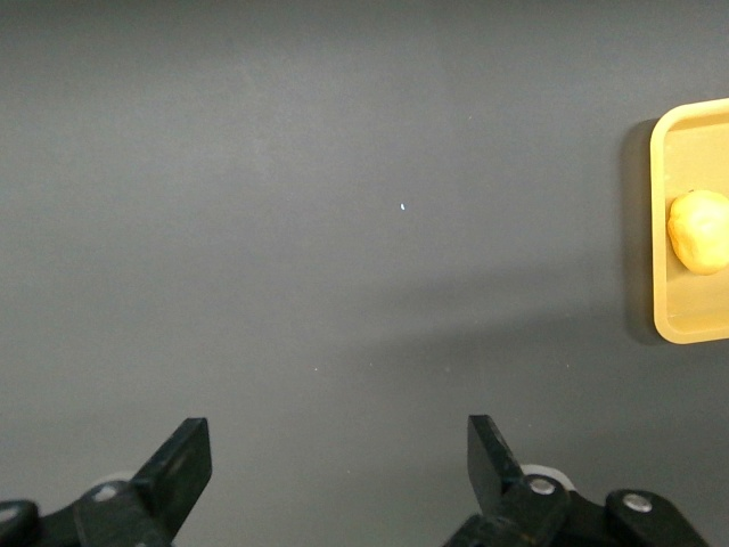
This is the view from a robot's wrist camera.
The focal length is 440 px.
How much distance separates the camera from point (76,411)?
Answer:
55.0 centimeters
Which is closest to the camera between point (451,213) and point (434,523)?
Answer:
point (451,213)
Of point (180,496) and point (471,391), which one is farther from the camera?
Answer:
point (471,391)
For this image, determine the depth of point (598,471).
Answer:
56.8 centimeters
